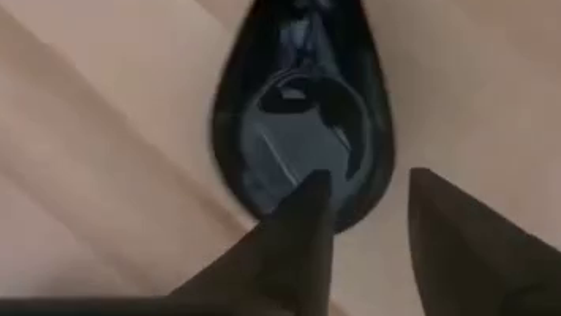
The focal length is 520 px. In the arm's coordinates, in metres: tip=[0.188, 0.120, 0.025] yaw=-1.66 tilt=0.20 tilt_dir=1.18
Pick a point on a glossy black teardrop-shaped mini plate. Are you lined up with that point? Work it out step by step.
Glossy black teardrop-shaped mini plate: at (302, 86)
Spot straight below the gripper: (383, 147)
Gap right in the picture ≈ -0.020 m
Gap up in the picture ≈ 0.015 m
Picture right, in the arm's axes = (cos(yaw), sin(yaw)) = (cos(-1.66), sin(-1.66)) = (-0.089, -0.996)
Picture up, in the arm's axes = (-sin(yaw), cos(yaw)) = (0.996, -0.089)
Move = gap right × picture right + gap up × picture up = -0.020 × (-0.089, -0.996) + 0.015 × (0.996, -0.089) = (0.017, 0.019) m
New position = tip + move = (0.188, 0.120) + (0.017, 0.019) = (0.205, 0.139) m
Length of the move = √(0.017² + 0.019²) = 0.025 m
Lined up (within 0.02 m)? 0.025 ≥ 0.02, so no
